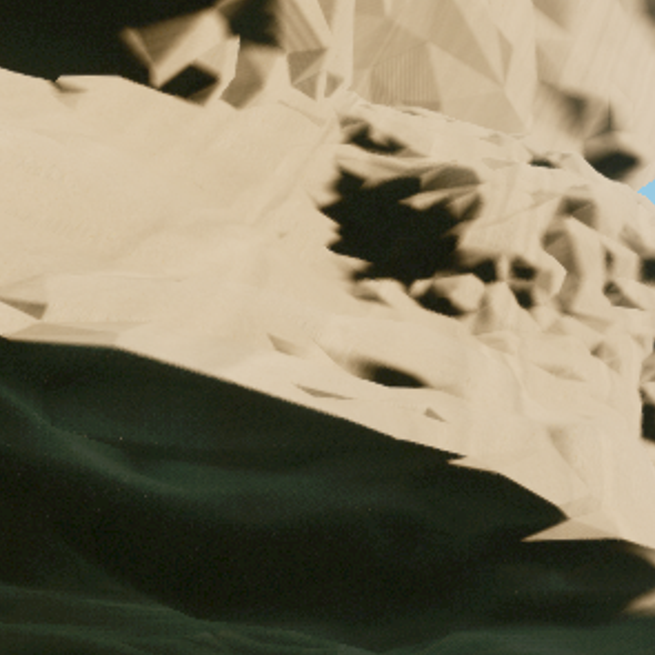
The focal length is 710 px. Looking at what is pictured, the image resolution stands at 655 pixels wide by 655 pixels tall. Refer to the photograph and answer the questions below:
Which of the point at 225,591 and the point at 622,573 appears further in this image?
the point at 622,573

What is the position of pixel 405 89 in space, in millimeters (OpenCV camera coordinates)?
(1958, -5938, 16844)

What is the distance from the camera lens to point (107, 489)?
5200 millimetres

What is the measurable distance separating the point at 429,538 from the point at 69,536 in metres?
2.50

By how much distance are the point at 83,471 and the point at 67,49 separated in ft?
19.9

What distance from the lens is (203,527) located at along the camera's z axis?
5.47 m

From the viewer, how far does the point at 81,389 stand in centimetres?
334

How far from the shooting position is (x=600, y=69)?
20765mm

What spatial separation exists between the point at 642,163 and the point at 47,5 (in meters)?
19.6

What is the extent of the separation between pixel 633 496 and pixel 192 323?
3922 mm

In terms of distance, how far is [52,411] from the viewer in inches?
147

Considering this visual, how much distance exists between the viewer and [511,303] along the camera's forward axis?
31.1 ft

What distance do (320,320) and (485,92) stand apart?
557 inches

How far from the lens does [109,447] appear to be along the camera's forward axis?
13.9 ft

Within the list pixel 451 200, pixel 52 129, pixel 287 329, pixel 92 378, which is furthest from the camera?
pixel 451 200

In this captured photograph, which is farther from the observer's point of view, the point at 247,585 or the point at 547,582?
the point at 547,582

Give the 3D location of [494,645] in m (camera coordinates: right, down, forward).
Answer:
(1.77, 3.20, 7.95)

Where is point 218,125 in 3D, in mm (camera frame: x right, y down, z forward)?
(-1475, -2806, 9549)

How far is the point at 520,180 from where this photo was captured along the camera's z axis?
10.5 metres

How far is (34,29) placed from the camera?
28.6 ft

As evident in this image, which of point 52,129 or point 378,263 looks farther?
point 378,263

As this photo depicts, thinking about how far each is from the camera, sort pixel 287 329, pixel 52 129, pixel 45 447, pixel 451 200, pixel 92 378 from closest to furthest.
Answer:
pixel 92 378
pixel 45 447
pixel 287 329
pixel 52 129
pixel 451 200

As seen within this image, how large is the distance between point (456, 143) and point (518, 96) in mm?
7658
